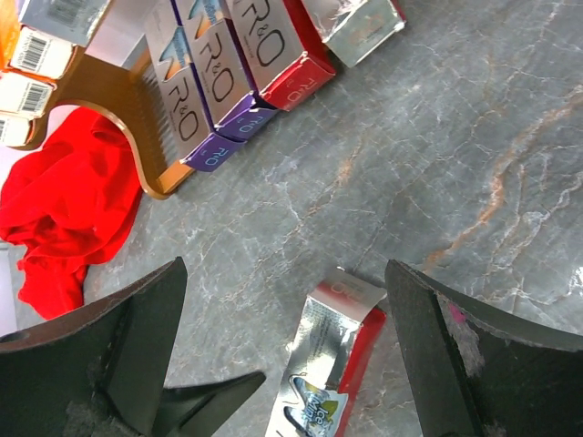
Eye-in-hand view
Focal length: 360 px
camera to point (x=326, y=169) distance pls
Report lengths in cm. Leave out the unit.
30.7
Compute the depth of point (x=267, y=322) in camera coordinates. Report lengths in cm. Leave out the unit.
34.2
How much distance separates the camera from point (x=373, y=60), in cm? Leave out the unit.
28.4
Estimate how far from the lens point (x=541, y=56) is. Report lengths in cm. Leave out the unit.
21.7
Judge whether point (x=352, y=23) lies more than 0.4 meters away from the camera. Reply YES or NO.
NO
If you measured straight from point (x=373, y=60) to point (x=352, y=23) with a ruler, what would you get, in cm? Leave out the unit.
6.6
